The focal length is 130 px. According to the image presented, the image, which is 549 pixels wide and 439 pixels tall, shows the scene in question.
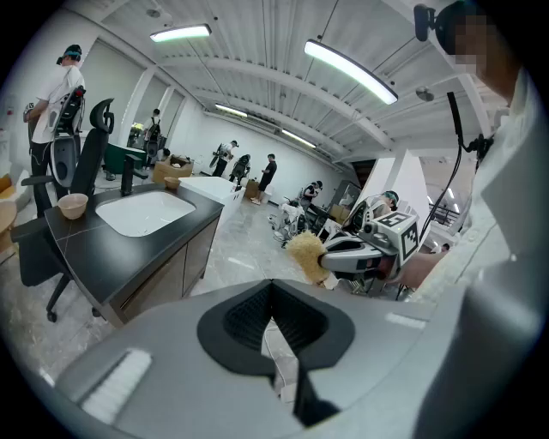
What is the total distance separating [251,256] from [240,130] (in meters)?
4.54

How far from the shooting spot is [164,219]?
1.523 feet

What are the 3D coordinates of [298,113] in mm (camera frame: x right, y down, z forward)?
(686, -2648, 2808)

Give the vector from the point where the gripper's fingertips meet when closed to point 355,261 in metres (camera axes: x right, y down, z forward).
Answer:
(0.111, 0.010, 0.049)

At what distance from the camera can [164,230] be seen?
389 mm

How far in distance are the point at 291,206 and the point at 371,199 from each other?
53.55 inches

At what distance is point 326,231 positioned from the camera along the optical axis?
2.49 metres

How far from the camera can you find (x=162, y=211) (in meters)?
0.51

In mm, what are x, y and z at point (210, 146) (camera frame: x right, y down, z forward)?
(-2309, -2655, 4325)

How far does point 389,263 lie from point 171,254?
563mm

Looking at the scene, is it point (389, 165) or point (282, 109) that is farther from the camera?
point (282, 109)

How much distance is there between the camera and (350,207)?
352.1 centimetres

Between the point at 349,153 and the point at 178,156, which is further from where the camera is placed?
the point at 349,153

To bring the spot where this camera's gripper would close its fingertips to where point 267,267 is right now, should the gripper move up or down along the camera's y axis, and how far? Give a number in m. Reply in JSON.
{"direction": "down", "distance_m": 0.632}

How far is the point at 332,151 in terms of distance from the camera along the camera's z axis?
379.4cm

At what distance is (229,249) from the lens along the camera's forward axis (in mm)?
1656

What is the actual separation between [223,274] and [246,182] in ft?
11.48

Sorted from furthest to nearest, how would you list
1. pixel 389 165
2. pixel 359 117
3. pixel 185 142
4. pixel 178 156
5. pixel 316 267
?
pixel 185 142, pixel 178 156, pixel 389 165, pixel 359 117, pixel 316 267

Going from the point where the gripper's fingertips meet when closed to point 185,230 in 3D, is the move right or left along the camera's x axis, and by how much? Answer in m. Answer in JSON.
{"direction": "left", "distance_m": 0.340}

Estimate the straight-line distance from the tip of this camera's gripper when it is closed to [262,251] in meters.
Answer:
1.91

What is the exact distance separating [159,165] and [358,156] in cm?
492.0

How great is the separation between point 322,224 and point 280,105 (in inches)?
129.19

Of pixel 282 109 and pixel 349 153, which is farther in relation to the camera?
pixel 349 153

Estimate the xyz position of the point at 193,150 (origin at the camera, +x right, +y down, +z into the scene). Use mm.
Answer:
(-3044, -2562, 4313)

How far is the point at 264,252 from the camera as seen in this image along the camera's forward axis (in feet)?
6.44

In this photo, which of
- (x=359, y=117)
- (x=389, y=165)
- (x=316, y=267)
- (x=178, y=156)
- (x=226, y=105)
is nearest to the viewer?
(x=316, y=267)

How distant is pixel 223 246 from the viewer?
165.9 cm
